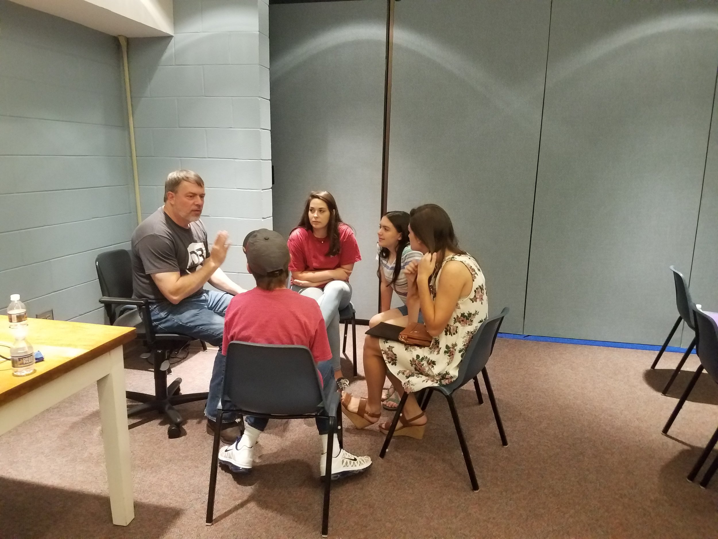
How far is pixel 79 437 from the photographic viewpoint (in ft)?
7.57

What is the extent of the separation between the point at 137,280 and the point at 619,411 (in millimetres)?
2631

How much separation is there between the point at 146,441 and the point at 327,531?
3.47ft

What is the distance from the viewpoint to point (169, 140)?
325cm

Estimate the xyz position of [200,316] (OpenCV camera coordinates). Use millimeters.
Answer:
(-776, 230, 2389)

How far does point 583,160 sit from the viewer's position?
344 cm

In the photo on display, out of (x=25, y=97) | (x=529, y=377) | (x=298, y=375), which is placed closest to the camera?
(x=298, y=375)

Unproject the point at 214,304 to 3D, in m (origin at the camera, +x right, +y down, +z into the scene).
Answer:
(-0.80, 0.19, 2.67)

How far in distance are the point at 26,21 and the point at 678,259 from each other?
427 cm

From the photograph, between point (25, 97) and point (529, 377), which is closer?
point (25, 97)

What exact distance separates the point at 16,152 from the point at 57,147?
26cm

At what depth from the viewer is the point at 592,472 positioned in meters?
2.12

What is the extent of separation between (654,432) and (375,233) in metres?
2.22

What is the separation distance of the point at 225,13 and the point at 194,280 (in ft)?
5.78

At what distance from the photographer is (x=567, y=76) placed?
3.36 meters

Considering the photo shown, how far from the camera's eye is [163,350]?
2387 millimetres

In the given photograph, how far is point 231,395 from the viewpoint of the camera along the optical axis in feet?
5.62

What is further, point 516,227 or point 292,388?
point 516,227

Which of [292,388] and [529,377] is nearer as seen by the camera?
[292,388]

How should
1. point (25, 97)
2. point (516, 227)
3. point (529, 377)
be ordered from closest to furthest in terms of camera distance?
point (25, 97) < point (529, 377) < point (516, 227)

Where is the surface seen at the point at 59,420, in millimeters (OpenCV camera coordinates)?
(-1507, 757, 2449)

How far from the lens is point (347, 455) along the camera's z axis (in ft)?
6.64

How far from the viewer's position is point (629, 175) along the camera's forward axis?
3.41 meters
